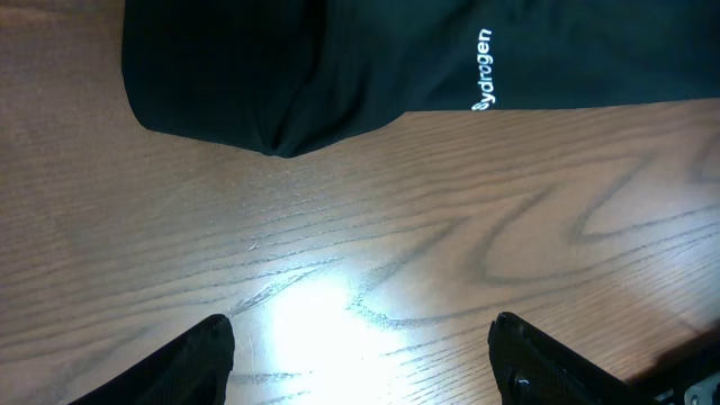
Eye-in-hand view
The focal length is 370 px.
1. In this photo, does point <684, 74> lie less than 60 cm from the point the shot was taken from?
Yep.
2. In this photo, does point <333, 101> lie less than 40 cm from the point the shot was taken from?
Yep.
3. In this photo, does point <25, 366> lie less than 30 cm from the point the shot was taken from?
Yep.
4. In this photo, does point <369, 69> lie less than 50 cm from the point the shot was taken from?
Yep.
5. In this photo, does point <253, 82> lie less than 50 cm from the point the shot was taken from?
Yep.
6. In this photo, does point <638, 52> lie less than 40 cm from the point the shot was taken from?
Yep.
